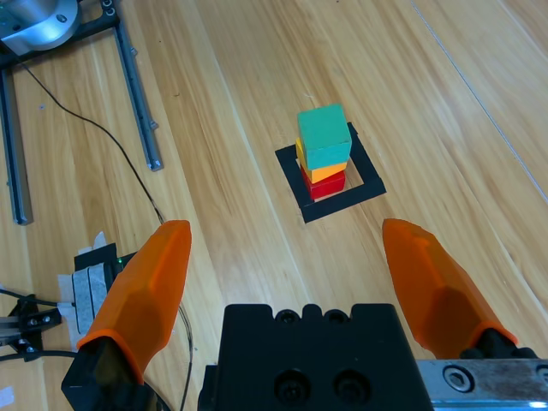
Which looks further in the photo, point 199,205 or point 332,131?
point 199,205

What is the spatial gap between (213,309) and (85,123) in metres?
0.324

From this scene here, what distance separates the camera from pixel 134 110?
0.456 m

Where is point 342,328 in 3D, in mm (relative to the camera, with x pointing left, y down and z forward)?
(-16, 27, 78)

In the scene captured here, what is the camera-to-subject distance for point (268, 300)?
1.230ft

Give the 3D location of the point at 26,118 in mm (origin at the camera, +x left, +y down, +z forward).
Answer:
(364, -139, 489)

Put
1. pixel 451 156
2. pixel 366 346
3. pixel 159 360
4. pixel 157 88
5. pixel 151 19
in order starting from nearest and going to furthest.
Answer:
pixel 366 346 → pixel 159 360 → pixel 451 156 → pixel 157 88 → pixel 151 19

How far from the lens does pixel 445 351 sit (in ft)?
0.336

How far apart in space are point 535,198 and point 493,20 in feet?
0.817

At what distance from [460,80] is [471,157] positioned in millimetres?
106

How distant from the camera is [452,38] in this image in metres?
0.440

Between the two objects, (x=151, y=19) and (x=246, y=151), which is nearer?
(x=246, y=151)

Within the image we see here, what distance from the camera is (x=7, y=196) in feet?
1.493

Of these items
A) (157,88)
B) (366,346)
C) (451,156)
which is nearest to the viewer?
(366,346)

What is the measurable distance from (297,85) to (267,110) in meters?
0.055

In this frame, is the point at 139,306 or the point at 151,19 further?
the point at 151,19

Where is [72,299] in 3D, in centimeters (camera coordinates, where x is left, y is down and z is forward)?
(24.3, 10.4, 40.1)

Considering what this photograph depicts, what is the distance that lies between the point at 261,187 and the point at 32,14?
40.1 centimetres

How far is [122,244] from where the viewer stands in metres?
0.415

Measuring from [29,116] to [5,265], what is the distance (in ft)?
0.720

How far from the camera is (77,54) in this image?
51.2cm

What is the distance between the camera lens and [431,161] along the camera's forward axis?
0.397m

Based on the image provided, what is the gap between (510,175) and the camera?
0.380 meters
